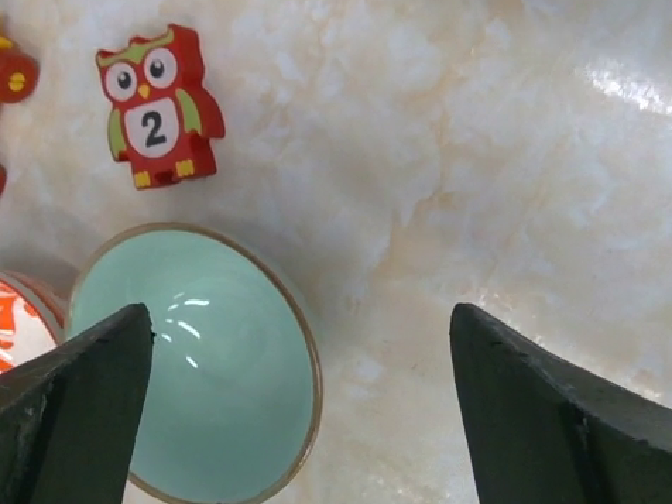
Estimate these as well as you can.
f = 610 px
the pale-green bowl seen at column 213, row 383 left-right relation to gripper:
left
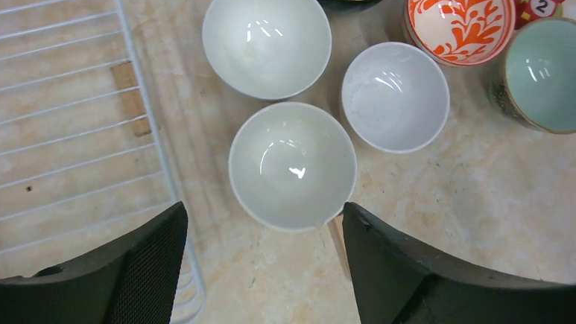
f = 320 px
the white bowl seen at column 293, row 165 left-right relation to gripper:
right
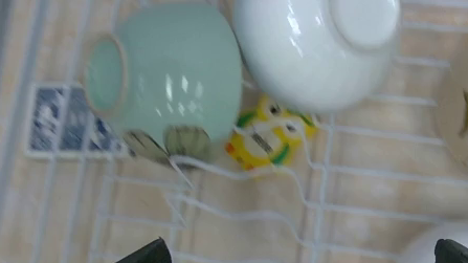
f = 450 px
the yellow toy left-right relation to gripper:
left
